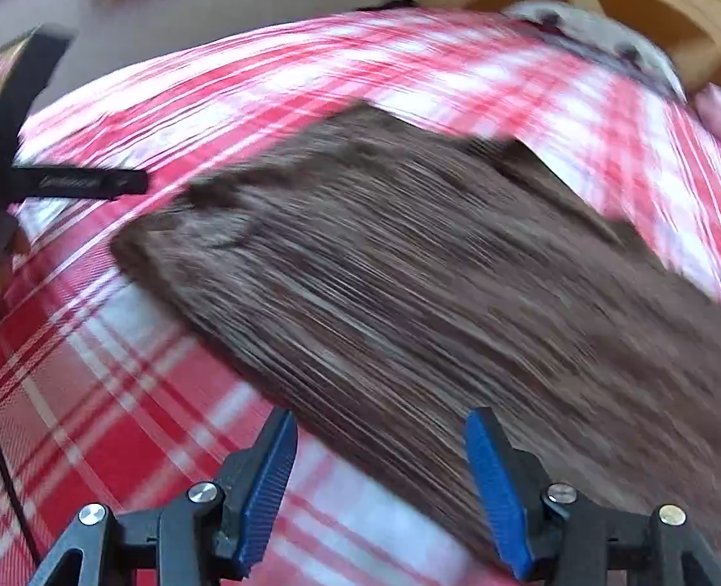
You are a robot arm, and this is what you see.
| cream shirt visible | NO |
| pixel of the bedspread | (106, 399) |
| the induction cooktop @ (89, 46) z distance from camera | Not found |
| the surface at (514, 524)/the sweater @ (439, 284) farther from lens | The sweater @ (439, 284) |
